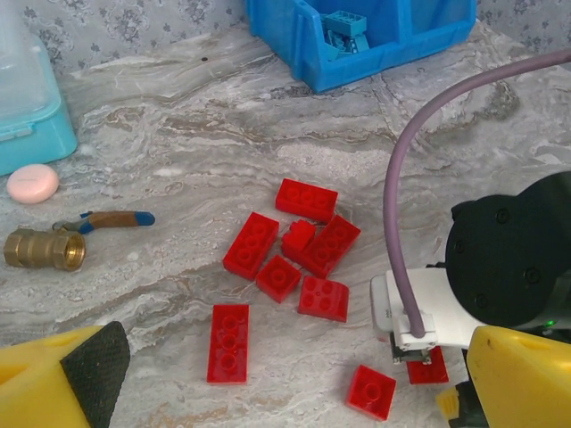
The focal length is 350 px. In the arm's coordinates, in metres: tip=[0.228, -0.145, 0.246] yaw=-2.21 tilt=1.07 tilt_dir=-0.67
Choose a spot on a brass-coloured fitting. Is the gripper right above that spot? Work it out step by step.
Brass-coloured fitting: pixel (28, 249)
Spot straight below the gripper: (279, 425)
Offset right in the picture ≈ -0.234 m
Offset up in the picture ≈ 0.132 m
Picture right, in the arm's axes = (cos(yaw), sin(yaw)) = (cos(-2.21), sin(-2.21)) = (-0.597, -0.803)
Picture up, in the arm's axes = (-sin(yaw), cos(yaw)) = (0.803, -0.597)
Move = offset right × picture right + offset up × picture up = -0.234 × (-0.597, -0.803) + 0.132 × (0.803, -0.597) = (0.246, 0.109) m
Goal = tip + move = (0.228, -0.145) + (0.246, 0.109) = (0.474, -0.036) m
Distance to move = √(0.246² + 0.109²) = 0.269 m
Lined up (within 0.02 m)? 0.269 ≥ 0.02, so no
